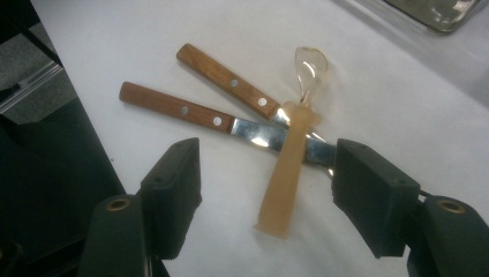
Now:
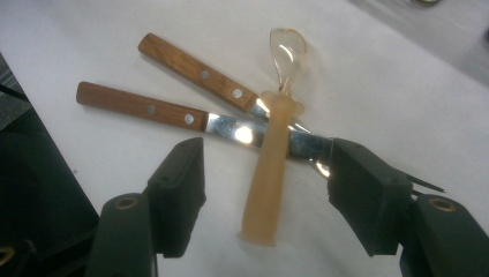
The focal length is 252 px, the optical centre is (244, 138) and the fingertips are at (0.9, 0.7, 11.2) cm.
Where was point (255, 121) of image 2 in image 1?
[276, 128]
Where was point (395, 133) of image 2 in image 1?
[404, 148]
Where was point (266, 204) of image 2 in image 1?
[282, 201]
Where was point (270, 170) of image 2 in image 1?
[287, 172]
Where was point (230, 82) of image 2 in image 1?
[256, 91]
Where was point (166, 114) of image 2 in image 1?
[197, 116]
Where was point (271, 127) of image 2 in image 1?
[290, 134]
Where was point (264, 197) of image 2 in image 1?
[280, 195]
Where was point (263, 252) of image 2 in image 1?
[275, 244]
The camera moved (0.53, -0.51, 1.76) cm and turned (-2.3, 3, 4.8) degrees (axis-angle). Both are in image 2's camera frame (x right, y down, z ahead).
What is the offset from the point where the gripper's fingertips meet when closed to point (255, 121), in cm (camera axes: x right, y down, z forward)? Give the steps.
Match in image 1: (276, 128)
Lens distortion: small
With the camera's turn undone = (276, 128) rotated by (2.3, -3, -4.8) degrees = (261, 116)
Disparity in x = 261 - 255 = 6 px, too small to triangulate
Depth ≈ 14.8 cm
Right of the camera = (x - centre x) × depth / focal length = (255 - 244) × 14.8 / 252 = 0.6 cm
Down from the camera = (y - centre y) × depth / focal length = (121 - 138) × 14.8 / 252 = -1.0 cm
From the fingertips = (right, down, depth) - fingertips = (0.6, -1.0, 14.8) - (0.9, 0.7, 11.2) = (-0.3, -1.7, 3.6) cm
Is that point where the fingertips would close? no
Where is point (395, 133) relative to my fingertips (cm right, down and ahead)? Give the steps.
Match in image 1: (404, 148)
Lens distortion: small
With the camera's turn undone = (404, 148) rotated by (2.3, -3, -4.8) degrees = (386, 125)
Disparity in x = 386 - 395 = -9 px, too small to triangulate
Depth ≈ 14.2 cm
Right of the camera = (x - centre x) × depth / focal length = (395 - 244) × 14.2 / 252 = 8.5 cm
Down from the camera = (y - centre y) × depth / focal length = (133 - 138) × 14.2 / 252 = -0.3 cm
From the fingertips = (right, down, depth) - fingertips = (8.5, -0.3, 14.2) - (0.9, 0.7, 11.2) = (7.6, -1.0, 3.0) cm
Is that point where the fingertips would close? no
